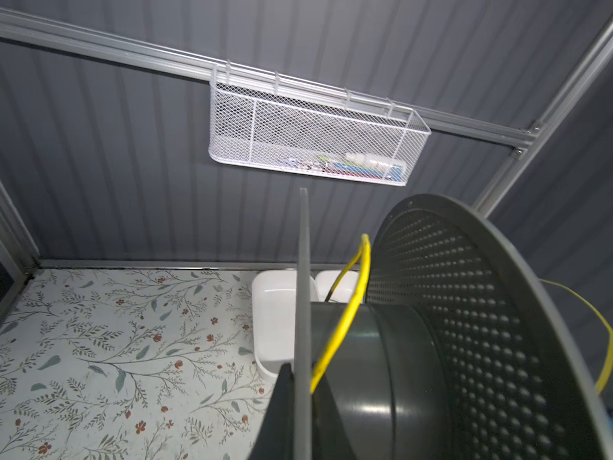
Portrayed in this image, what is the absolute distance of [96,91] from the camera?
44.1cm

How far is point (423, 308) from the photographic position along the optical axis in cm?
13.5

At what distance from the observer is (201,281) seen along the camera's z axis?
0.66 metres

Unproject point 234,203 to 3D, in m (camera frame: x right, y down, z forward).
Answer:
(-0.180, -0.062, 0.640)

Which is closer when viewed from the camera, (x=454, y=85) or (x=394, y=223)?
(x=394, y=223)

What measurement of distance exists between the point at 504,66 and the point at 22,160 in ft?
3.24

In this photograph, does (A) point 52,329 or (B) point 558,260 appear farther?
(B) point 558,260

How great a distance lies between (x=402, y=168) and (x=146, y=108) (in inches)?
19.79

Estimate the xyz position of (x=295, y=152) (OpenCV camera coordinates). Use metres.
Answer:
(-0.019, -0.125, 0.446)

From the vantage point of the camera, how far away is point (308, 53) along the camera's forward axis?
470 mm

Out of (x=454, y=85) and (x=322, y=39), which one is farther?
(x=454, y=85)

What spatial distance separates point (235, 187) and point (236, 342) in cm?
33.2

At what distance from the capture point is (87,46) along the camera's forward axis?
1.258 feet

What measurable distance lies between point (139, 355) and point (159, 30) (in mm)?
552

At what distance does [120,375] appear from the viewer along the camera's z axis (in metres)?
0.47

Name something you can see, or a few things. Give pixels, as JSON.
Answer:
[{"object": "yellow cable", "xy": [345, 314]}]

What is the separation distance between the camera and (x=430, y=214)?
128 millimetres

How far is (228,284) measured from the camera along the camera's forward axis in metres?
0.68
